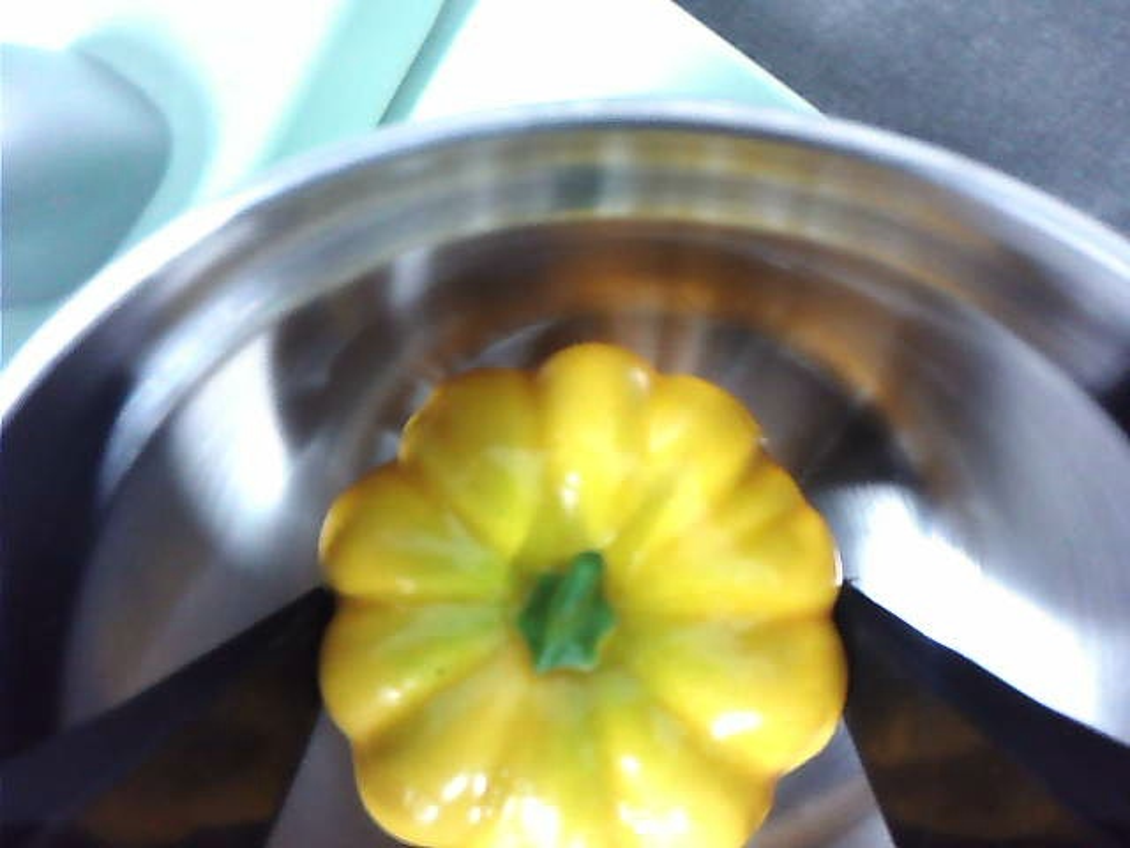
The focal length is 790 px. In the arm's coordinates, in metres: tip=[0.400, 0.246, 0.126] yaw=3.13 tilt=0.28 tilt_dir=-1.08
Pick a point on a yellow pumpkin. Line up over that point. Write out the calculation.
Yellow pumpkin: pixel (583, 585)
Spot straight below the gripper: (585, 612)
Gap right in the image: about 0.002 m
Gap up in the image: about 0.011 m
Image right, in the arm's axes = (cos(yaw), sin(yaw)) = (cos(3.13), sin(3.13)) = (-1.000, 0.012)
Image up, in the arm's axes = (-sin(yaw), cos(yaw)) = (-0.012, -1.000)
Move = gap right * image right + gap up * image up = 0.002 * (-1.000, 0.012) + 0.011 * (-0.012, -1.000) = (-0.002, -0.011) m
Target = tip + move = (0.400, 0.246) + (-0.002, -0.011) = (0.398, 0.235) m
Length of the move = sqrt((-0.002)^2 + (-0.011)^2) = 0.011 m
Lined up to begin with (within 0.02 m)? 0.011 < 0.02, so yes
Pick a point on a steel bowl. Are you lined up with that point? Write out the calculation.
Steel bowl: pixel (583, 168)
Spot straight below the gripper: (585, 612)
Gap right in the image: about -0.002 m
Gap up in the image: about 0.067 m
Image right, in the arm's axes = (cos(yaw), sin(yaw)) = (cos(3.13), sin(3.13)) = (-1.000, 0.012)
Image up, in the arm's axes = (-sin(yaw), cos(yaw)) = (-0.012, -1.000)
Move = gap right * image right + gap up * image up = -0.002 * (-1.000, 0.012) + 0.067 * (-0.012, -1.000) = (0.001, -0.067) m
Target = tip + move = (0.400, 0.246) + (0.001, -0.067) = (0.401, 0.179) m
Length of the move = sqrt(0.001^2 + (-0.067)^2) = 0.067 m
Lined up (within 0.02 m)? 0.067 >= 0.02, so no
